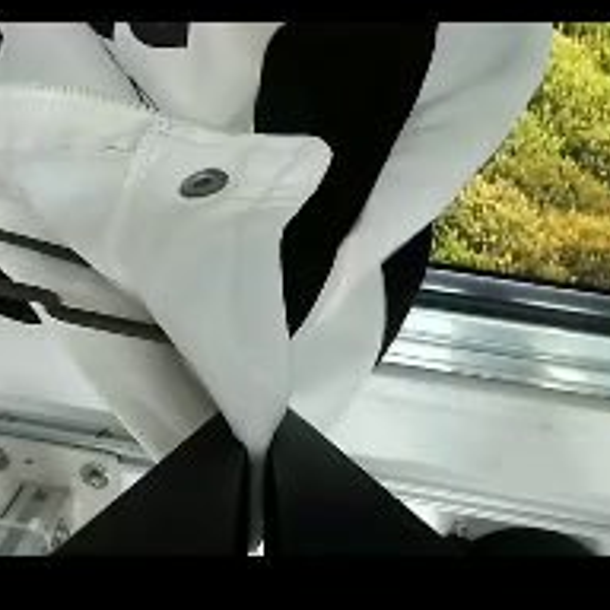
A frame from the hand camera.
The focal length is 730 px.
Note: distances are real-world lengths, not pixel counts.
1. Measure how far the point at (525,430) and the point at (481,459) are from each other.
About 34 millimeters.
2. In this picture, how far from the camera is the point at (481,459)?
About 468 millimeters.
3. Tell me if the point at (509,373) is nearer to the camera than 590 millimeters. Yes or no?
Yes.
